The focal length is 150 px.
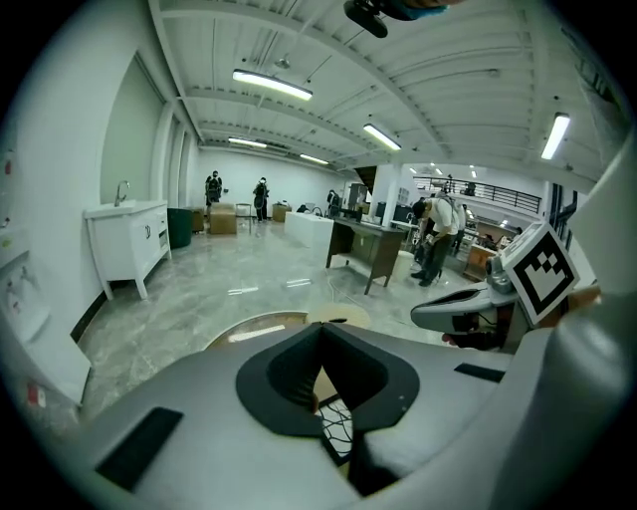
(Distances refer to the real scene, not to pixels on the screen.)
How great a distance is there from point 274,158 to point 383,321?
6.37 m

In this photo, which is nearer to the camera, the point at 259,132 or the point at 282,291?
the point at 282,291

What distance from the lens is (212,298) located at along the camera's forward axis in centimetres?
117.6

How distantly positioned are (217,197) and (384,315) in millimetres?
5099

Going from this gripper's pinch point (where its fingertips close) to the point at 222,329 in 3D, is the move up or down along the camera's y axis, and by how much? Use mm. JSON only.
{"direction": "down", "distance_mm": 510}

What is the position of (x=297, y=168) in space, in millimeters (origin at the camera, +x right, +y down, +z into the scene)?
(-956, -3466, 5792)

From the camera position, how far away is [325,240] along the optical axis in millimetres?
3269

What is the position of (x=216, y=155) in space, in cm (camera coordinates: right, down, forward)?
(-370.7, -343.3, 421.5)

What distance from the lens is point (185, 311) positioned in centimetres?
94.0

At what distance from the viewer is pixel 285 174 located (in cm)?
568.7

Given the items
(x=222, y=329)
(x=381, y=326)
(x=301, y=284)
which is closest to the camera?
(x=222, y=329)

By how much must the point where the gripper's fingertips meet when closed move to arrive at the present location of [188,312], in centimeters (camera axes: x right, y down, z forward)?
(-107.6, 44.3, 83.2)

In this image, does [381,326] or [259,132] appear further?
[259,132]

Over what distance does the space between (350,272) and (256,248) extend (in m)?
1.70

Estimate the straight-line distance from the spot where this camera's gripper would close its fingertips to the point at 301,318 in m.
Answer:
0.56

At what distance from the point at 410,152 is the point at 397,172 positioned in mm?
746

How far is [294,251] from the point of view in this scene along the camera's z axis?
2.75 m

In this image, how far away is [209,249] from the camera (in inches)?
86.06

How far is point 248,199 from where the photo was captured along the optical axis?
542.6 centimetres

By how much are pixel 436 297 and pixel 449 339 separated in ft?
7.60

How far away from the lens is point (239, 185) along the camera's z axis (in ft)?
16.62

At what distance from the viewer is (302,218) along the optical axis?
10.825ft

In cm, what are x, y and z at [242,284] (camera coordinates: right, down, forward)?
(-83.9, 35.7, 150.0)

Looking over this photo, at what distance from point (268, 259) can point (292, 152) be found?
4685 millimetres

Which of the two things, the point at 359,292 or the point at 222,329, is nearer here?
the point at 222,329

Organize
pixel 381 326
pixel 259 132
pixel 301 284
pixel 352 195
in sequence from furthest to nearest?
pixel 352 195 → pixel 259 132 → pixel 301 284 → pixel 381 326

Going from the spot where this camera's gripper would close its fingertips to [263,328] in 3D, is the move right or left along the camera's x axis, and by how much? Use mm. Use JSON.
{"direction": "left", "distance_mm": 233}
